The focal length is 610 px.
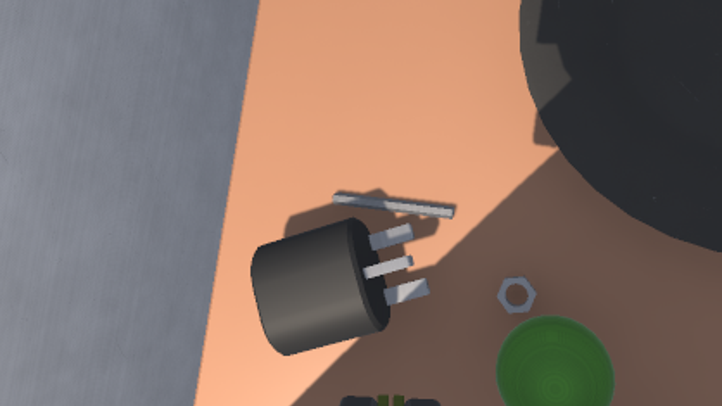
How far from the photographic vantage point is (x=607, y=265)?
0.226 meters

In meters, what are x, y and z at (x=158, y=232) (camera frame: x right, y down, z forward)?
(-0.226, 0.032, 0.694)

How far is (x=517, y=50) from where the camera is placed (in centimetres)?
23.8

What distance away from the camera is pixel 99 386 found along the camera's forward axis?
0.642 metres

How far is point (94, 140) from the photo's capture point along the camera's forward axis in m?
0.577

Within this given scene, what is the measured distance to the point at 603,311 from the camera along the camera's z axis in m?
0.226

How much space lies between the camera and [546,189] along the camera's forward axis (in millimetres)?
233

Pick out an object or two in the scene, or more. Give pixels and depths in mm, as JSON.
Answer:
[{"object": "plug", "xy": [329, 285], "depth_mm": 221}, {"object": "ball", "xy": [555, 375], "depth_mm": 192}, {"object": "nut", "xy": [517, 306], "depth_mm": 229}]

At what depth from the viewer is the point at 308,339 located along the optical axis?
8.96 inches

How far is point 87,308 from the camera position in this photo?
1.989 ft
